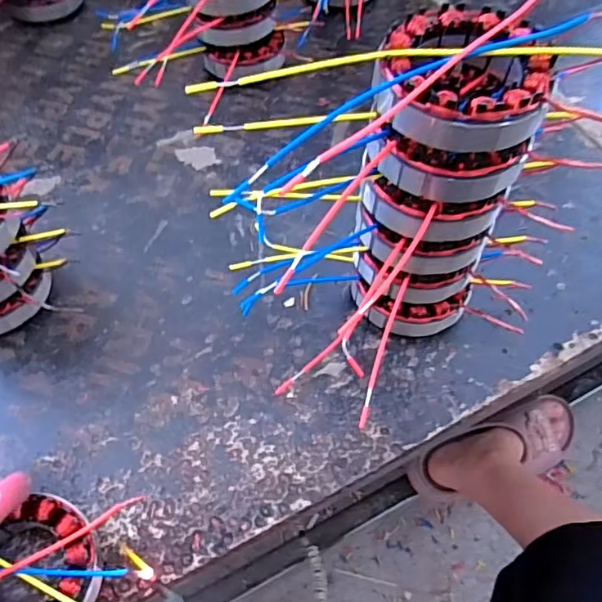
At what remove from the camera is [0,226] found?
35.1cm

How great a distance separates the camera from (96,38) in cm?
62.4

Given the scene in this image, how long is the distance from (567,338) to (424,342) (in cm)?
10.8

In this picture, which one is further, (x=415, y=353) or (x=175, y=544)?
(x=415, y=353)

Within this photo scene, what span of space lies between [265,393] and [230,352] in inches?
1.71

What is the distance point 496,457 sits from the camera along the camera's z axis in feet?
2.189

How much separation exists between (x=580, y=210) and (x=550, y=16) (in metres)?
0.295

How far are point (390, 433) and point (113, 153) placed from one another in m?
0.359

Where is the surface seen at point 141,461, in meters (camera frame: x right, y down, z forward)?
(-0.107, 0.108, 0.360)

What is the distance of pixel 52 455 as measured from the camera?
0.360 meters

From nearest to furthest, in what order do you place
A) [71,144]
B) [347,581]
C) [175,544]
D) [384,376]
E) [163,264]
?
1. [175,544]
2. [384,376]
3. [163,264]
4. [71,144]
5. [347,581]

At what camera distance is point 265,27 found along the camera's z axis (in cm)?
56.4

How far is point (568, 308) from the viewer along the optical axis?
1.451ft

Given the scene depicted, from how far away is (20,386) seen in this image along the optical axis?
387 mm

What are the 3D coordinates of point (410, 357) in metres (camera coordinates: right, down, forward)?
(0.080, 0.043, 0.413)

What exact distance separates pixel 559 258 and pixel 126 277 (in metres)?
0.352

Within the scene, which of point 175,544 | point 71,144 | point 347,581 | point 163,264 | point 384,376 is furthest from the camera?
point 347,581

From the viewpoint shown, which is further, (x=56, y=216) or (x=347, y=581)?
(x=347, y=581)

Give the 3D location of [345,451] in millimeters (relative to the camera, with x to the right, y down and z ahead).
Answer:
(30, 102, 370)

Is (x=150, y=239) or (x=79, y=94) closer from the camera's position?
(x=150, y=239)

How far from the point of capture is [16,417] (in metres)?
0.374

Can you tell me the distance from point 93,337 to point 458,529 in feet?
2.271

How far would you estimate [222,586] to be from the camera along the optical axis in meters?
0.678
